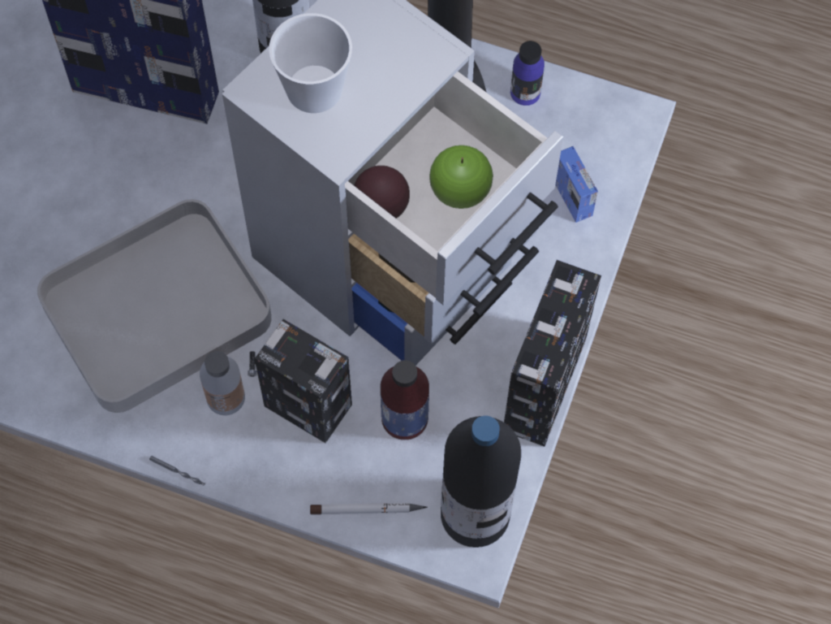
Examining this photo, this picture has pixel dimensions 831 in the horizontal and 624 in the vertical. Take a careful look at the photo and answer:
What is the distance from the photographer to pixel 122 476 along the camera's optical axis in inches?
112.42

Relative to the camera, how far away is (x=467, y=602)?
2.773 m

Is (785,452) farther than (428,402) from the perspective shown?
Yes

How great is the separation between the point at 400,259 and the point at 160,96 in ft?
1.849

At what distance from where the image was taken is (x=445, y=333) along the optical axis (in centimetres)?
228.2

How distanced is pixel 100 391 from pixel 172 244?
226 millimetres

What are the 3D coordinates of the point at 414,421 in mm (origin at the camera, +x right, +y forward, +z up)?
(-2, 2178, -136)

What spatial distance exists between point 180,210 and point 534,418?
1.854ft

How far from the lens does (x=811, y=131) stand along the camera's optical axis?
312.6cm

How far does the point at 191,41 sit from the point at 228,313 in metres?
0.357

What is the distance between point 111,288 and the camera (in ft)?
7.597

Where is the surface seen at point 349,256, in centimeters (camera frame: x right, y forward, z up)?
(-7.9, 208.6, 6.7)

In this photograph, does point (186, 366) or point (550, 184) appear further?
point (186, 366)

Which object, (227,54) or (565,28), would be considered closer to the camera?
(227,54)

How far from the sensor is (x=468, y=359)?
2280mm

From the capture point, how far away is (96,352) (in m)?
2.279

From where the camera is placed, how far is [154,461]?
2.216 metres
